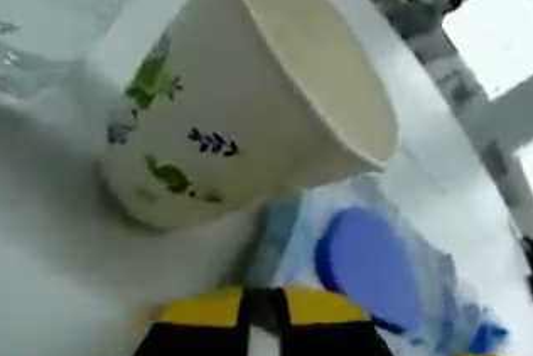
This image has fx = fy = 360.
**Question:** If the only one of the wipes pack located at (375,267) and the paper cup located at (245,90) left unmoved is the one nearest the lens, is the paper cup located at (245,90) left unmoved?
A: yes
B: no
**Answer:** A

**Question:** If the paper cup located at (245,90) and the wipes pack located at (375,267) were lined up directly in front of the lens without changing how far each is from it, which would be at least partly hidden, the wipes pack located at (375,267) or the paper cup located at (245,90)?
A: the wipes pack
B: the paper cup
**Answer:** A

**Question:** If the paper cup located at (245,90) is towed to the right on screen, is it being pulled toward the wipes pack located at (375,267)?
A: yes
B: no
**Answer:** A

